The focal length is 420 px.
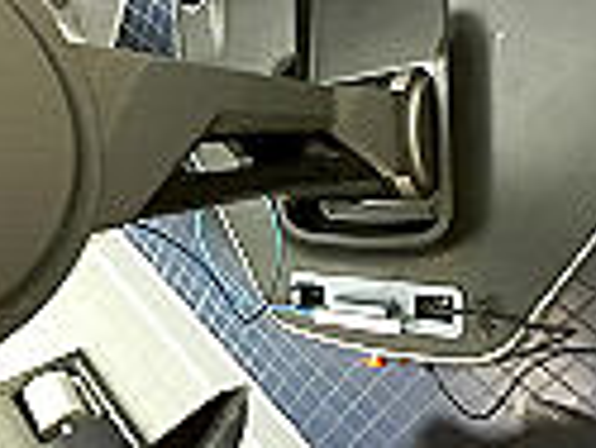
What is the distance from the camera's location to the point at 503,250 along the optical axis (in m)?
0.399

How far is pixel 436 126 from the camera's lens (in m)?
0.397

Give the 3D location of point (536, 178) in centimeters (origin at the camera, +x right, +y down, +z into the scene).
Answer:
(22.0, -4.2, 37.8)

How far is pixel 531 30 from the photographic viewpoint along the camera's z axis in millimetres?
371

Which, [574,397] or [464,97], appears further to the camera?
[574,397]

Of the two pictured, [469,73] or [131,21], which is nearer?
[469,73]

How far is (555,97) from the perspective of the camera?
0.365 m

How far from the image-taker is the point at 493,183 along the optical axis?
401 mm

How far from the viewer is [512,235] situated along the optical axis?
393 mm

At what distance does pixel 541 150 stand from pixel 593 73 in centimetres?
7.2

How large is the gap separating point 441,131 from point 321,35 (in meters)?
0.233

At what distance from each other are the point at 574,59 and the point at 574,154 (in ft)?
0.269

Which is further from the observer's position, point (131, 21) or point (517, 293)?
point (131, 21)

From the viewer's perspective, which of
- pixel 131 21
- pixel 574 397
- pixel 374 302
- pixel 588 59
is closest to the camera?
pixel 588 59

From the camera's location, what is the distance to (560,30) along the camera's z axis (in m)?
0.358

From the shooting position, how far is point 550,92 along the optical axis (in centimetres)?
36.6

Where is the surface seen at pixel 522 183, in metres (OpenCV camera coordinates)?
(0.210, -0.038, 0.385)

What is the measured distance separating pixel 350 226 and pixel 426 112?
6.69 inches

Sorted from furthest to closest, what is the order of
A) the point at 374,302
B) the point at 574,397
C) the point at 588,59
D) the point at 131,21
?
the point at 131,21 > the point at 574,397 > the point at 374,302 > the point at 588,59

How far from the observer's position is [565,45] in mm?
358

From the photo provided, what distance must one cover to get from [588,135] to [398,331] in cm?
26.7

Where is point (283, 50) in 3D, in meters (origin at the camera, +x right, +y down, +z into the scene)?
(-0.018, -0.225, 0.540)

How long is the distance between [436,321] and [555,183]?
7.16 inches
